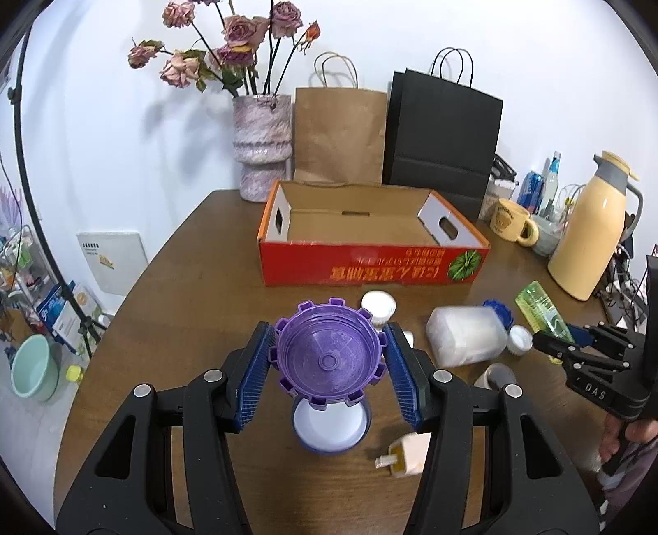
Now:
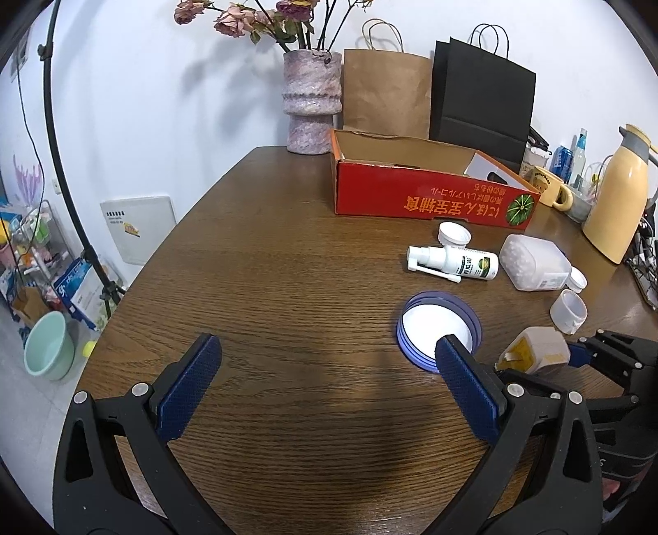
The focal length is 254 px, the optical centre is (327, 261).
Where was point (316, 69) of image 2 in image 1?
[262, 115]
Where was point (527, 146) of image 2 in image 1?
[490, 179]
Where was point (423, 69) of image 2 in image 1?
[377, 104]
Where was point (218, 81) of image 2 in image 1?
[176, 122]
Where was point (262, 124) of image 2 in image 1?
[219, 165]
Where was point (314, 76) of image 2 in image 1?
[260, 124]
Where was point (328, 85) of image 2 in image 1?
[275, 131]
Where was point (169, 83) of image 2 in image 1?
[133, 122]
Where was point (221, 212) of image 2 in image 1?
[167, 278]
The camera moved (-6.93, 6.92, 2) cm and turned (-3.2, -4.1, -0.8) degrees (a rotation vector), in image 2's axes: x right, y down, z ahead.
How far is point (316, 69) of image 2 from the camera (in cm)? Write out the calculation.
Same point in image 1: (262, 115)
Lens distortion: too large to triangulate
Depth ≈ 38.9 cm
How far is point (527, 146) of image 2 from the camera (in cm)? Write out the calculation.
Same point in image 1: (490, 179)
Lens distortion: too large to triangulate
Depth ≈ 43.9 cm
